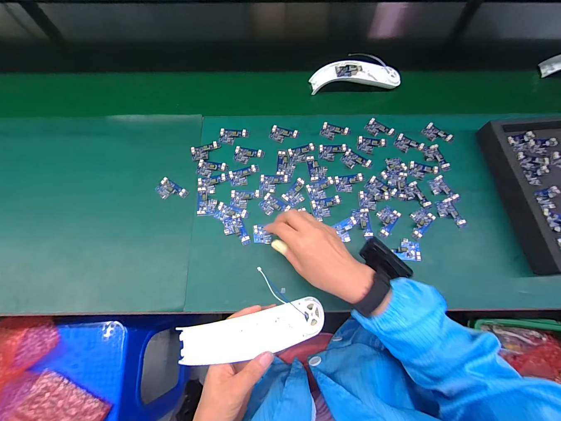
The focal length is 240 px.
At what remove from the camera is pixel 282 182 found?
1.524 feet

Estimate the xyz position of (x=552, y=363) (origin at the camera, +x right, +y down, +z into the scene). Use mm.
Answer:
(591, 332, 525)

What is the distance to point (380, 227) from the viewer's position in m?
0.436

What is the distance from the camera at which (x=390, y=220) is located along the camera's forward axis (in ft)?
1.448

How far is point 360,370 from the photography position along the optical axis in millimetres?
303

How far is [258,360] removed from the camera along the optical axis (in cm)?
28.5

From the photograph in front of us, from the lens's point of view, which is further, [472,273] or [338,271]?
[472,273]

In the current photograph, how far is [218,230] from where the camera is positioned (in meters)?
0.430

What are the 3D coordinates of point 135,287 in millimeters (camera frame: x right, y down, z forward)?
(-238, 126, 398)

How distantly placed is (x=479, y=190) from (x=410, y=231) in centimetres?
17.7

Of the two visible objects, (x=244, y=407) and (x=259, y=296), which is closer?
(x=244, y=407)

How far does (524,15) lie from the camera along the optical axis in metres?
1.267

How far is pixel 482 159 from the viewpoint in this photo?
48.2cm

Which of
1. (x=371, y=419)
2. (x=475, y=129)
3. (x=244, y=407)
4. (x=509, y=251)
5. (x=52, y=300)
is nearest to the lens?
(x=371, y=419)

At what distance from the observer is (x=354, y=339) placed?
0.452 metres

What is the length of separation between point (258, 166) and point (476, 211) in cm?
43.2

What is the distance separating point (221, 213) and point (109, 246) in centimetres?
20.0

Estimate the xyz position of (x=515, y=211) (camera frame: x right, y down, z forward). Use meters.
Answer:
(0.421, 0.002, 0.432)

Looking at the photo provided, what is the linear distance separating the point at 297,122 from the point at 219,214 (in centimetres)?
25.0

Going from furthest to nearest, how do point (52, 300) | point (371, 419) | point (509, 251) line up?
1. point (509, 251)
2. point (52, 300)
3. point (371, 419)

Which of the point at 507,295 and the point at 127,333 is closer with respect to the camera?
the point at 507,295

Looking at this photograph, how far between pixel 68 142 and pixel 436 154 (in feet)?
2.454

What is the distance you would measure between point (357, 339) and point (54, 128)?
742 mm
